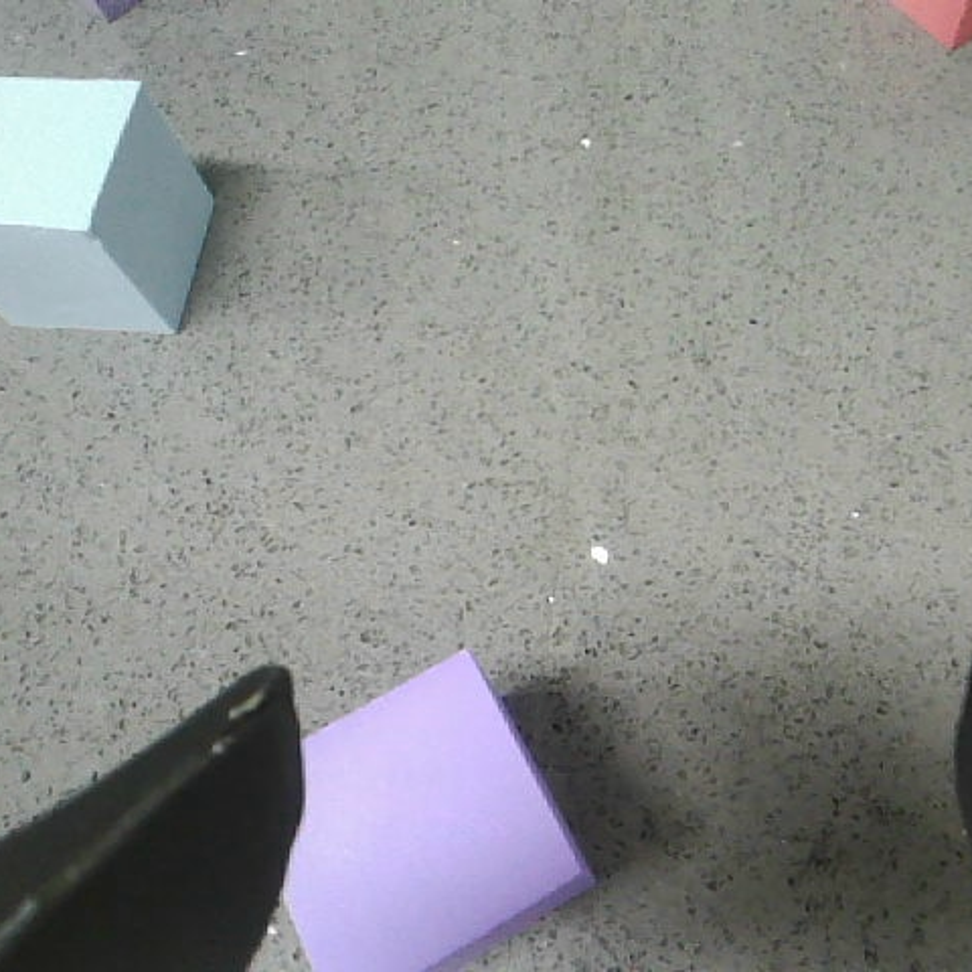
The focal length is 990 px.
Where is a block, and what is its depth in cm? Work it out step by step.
Position in the image: (98, 201)
Edges: (94, 328), (102, 81)
Size in the image = √((102 − 94)² + (328 − 81)²) = 247 px
Actual size ≈ 8.3 cm
Distance = focal length × actual size ÷ size in the image = 990 × 8.3 ÷ 247 = 33.3 cm
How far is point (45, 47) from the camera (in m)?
0.416
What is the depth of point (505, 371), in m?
0.347
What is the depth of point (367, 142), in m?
0.391
